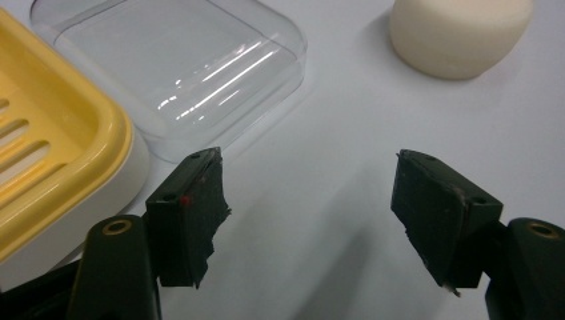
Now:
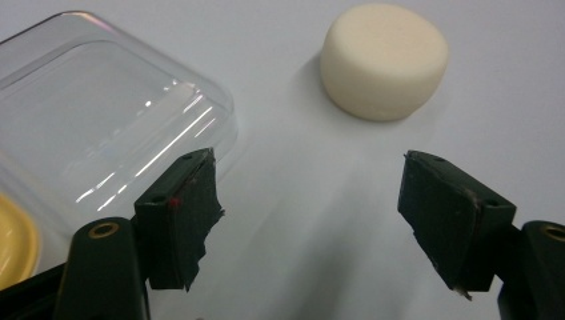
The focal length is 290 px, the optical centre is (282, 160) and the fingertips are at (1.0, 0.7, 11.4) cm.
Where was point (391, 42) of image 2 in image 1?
out of view
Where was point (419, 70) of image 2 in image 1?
[501, 19]
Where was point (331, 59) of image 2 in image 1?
[404, 4]
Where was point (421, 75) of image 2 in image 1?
[503, 25]
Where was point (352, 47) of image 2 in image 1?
out of view
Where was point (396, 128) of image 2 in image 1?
[463, 89]
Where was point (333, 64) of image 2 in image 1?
[406, 7]
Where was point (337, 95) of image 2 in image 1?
[405, 46]
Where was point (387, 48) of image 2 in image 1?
out of view
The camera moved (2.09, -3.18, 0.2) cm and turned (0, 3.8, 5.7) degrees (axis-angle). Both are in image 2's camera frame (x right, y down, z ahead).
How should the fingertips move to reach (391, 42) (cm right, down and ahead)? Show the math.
Match in image 1: out of view, so can't triangulate
Estimated depth ≈ 14.6 cm
Right of the camera = (x - centre x) × depth / focal length = (391 - 282) × 14.6 / 290 = 5.5 cm
Down from the camera = (y - centre y) × depth / focal length = (42 - 160) × 14.6 / 290 = -5.9 cm
Offset = (right, down, depth) - fingertips = (5.5, -5.9, 14.6) - (1.0, 0.7, 11.4) = (4.5, -6.6, 3.2) cm
Between the fingers? no
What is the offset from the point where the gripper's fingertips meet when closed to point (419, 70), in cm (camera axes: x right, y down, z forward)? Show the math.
Match in image 1: (501, 19)
Lens distortion: small
Corrected for the turn = (501, 19) rotated by (0, -3.8, -5.7) degrees = (458, 6)
Parallax in y = 6 - 70 = -64 px
Pixels from centre = 6 - 160 = -154 px
Depth = (focal length × move down - pixels from centre × move ahead) / parallax = (290 × (-3.18) - (-154) × 0.2) / (-64) = (-922.2 - (-30.8)) / (-64) = -891.4 / (-64) = 13.9 cm
Right of the camera = (x - centre x) × depth / focal length = (419 - 282) × 13.9 / 290 = 6.6 cm
Down from the camera = (y - centre y) × depth / focal length = (70 - 160) × 13.9 / 290 = -4.3 cm
Offset = (right, down, depth) - fingertips = (6.6, -4.3, 13.9) - (1.0, 0.7, 11.4) = (5.6, -5.0, 2.5) cm
Between the fingers? no
